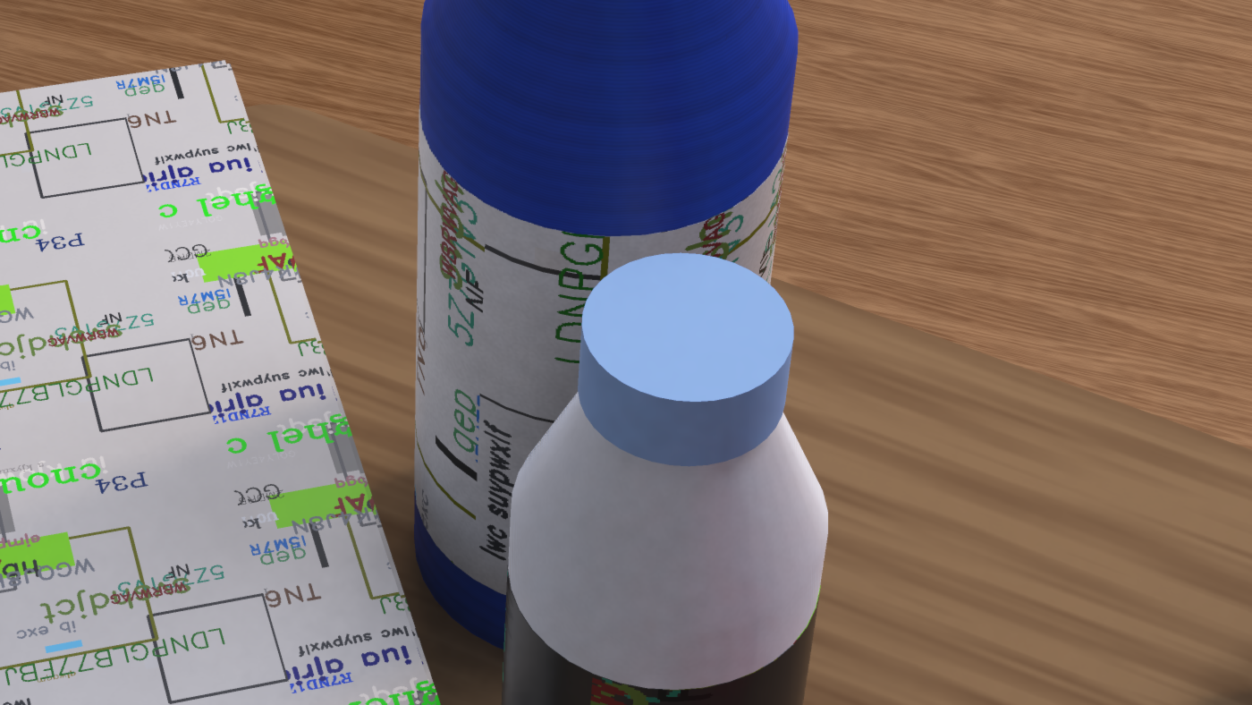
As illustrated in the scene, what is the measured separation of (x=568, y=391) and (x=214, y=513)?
7.3 cm

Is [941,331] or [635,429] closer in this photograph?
[635,429]

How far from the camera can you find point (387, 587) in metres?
0.543

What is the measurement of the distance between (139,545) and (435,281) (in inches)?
2.85

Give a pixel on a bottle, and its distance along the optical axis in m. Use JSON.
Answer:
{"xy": [668, 505], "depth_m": 0.452}

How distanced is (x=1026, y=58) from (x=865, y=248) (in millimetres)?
233

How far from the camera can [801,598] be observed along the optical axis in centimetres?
47.0

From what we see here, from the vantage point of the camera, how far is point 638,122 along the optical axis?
1.583 feet

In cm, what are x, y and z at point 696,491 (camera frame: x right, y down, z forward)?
(1.0, 2.0, 45.1)

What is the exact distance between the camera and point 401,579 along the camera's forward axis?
58.1 cm

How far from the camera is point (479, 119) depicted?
48.9cm

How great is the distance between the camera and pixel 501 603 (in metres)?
0.562

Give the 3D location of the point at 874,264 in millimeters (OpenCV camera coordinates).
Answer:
(158, -56, 2029)

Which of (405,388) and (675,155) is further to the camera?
(405,388)

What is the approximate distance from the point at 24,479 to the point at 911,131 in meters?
1.604

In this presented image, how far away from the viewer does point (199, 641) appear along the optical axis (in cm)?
53.2

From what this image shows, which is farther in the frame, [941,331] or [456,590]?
[941,331]

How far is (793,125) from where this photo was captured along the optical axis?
2121 millimetres
